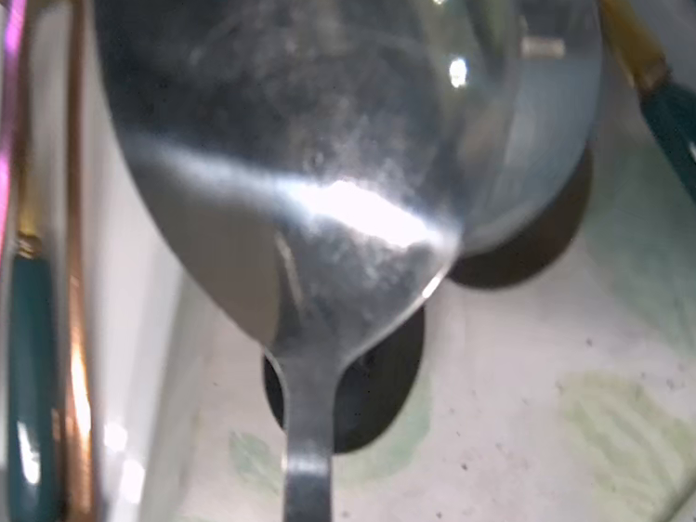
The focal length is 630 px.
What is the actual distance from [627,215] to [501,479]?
71 millimetres

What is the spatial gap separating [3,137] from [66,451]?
84 millimetres

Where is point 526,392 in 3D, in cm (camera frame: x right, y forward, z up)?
(4.6, 16.7, -3.3)

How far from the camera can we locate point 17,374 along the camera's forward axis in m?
0.166

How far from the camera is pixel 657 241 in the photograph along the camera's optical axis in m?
0.159

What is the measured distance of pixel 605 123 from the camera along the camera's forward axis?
0.514ft

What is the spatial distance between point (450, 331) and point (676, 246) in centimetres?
5.6

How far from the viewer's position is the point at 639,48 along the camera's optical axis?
0.496ft

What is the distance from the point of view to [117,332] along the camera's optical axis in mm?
174

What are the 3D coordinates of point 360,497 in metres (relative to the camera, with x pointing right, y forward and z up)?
(0.003, 0.176, -0.064)

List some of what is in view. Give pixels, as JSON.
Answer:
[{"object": "silver spoon", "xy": [295, 51]}]

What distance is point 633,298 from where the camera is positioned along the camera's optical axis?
161 millimetres

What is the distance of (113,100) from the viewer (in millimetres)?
90

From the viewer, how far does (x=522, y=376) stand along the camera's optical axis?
0.547 feet
